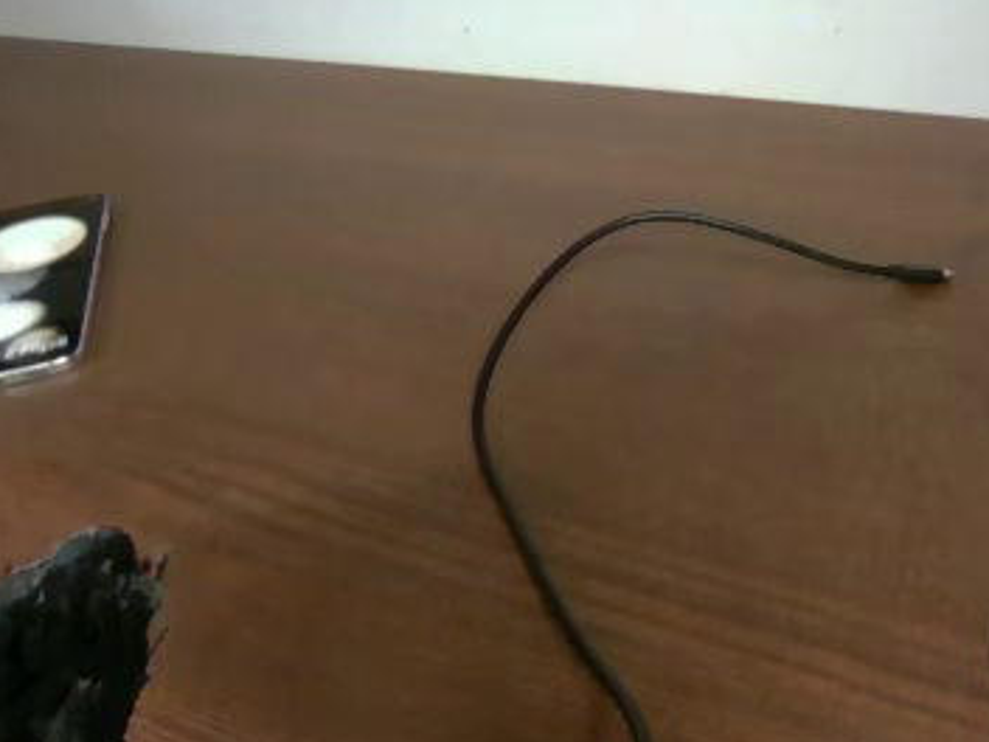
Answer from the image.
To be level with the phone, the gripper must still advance 304 mm.
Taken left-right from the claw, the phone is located 274 mm left.
